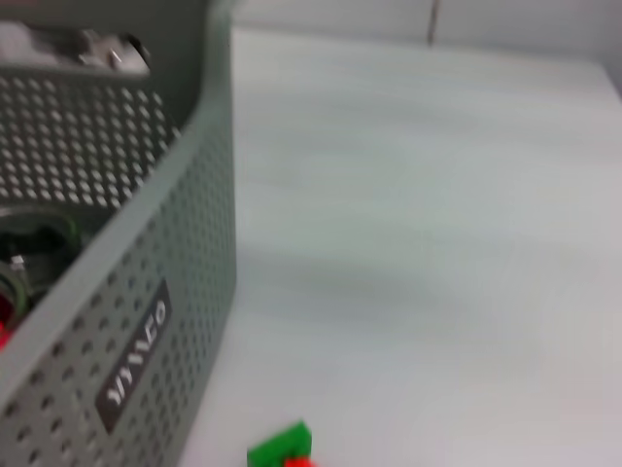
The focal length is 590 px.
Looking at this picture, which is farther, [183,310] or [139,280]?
[183,310]

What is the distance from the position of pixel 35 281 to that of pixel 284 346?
143 millimetres

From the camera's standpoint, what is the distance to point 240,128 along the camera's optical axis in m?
0.577

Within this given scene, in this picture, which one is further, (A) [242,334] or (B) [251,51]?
(B) [251,51]

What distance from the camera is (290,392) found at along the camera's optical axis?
1.058 ft

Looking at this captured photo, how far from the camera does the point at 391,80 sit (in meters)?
0.682

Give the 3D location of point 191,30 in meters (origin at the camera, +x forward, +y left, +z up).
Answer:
(0.323, 0.061, 0.112)

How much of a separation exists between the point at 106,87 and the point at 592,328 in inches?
12.95

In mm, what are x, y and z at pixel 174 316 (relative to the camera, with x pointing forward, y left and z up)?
(245, 54, -33)

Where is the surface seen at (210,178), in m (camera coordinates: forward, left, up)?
(0.278, 0.044, 0.028)

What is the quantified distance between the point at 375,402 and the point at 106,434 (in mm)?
162

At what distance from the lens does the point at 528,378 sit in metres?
0.333

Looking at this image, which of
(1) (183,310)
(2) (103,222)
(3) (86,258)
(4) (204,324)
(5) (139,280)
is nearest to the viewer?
(3) (86,258)

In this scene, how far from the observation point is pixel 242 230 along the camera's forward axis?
0.442 m

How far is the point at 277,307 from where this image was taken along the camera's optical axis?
0.375 m

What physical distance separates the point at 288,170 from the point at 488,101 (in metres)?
0.260

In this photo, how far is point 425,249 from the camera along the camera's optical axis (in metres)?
0.427

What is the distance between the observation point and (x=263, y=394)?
1.053 feet

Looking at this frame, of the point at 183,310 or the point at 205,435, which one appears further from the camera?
the point at 205,435

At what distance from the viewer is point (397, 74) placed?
69.7 cm

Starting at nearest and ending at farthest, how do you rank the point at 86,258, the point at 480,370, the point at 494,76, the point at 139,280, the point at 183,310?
the point at 86,258
the point at 139,280
the point at 183,310
the point at 480,370
the point at 494,76

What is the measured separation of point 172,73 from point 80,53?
168 millimetres

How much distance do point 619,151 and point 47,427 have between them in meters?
0.551
